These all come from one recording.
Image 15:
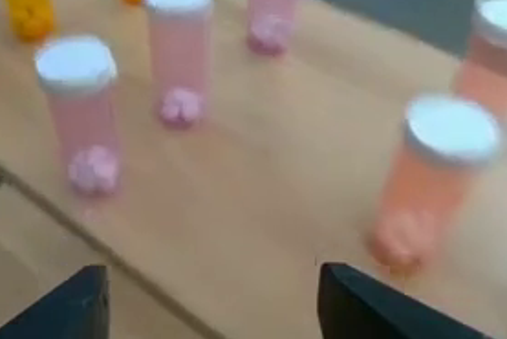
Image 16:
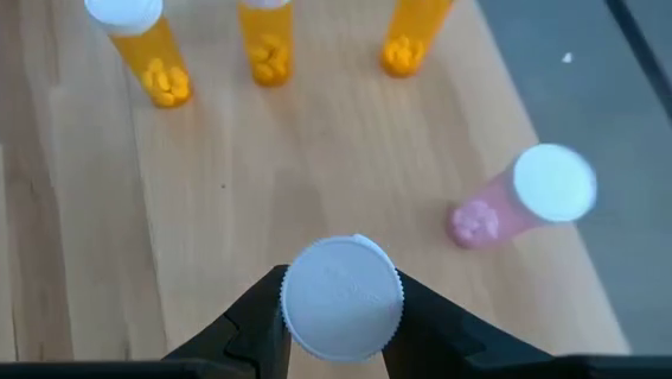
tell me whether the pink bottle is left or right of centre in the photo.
right
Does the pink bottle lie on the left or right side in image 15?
left
